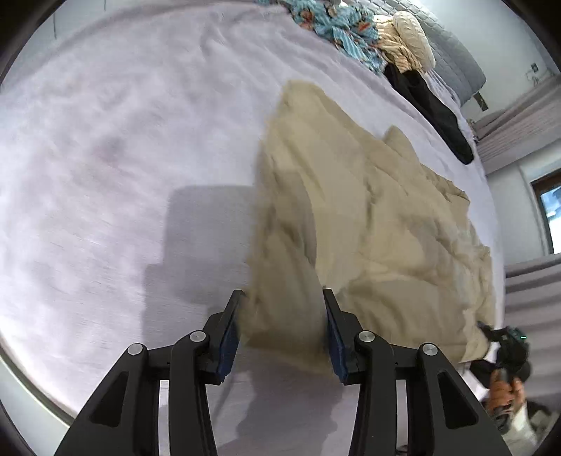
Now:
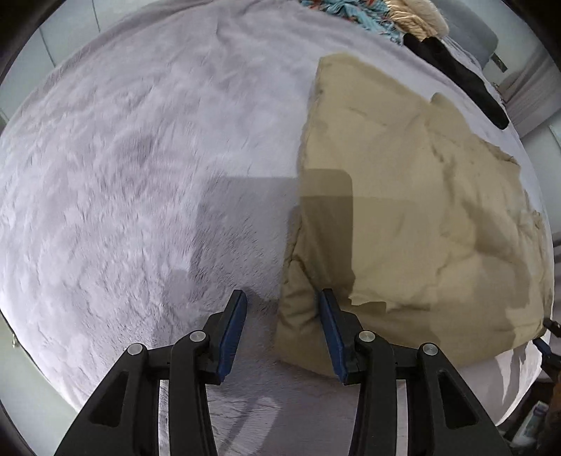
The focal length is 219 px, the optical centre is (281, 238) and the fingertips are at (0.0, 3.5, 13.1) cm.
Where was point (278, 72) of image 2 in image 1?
[243, 92]
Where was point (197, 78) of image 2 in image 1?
[172, 88]
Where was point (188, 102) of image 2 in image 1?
[159, 111]
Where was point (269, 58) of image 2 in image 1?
[240, 76]
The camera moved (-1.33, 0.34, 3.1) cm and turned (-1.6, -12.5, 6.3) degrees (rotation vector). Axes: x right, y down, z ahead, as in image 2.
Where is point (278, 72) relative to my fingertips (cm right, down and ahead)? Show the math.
Same point in image 1: (243, 92)
Lens distortion: too large to triangulate
Depth ~ 18.7 cm
Right of the camera ~ -0.3 cm
Down from the camera ~ -18.1 cm
Offset = (right, down, depth) - fingertips = (-0.3, -18.1, 18.7) - (0.0, 3.5, 13.1) = (-0.3, -21.6, 5.6) cm
If I closed now, would that point be between the fingertips? no
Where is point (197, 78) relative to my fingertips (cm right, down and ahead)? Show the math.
Same point in image 1: (172, 88)
Lens distortion: too large to triangulate
Depth ~ 17.0 cm
Right of the camera ~ -8.7 cm
Down from the camera ~ -16.6 cm
Offset = (right, down, depth) - fingertips = (-8.7, -16.6, 17.0) - (0.0, 3.5, 13.1) = (-8.7, -20.1, 3.9) cm
If I closed now, would that point be between the fingertips? no
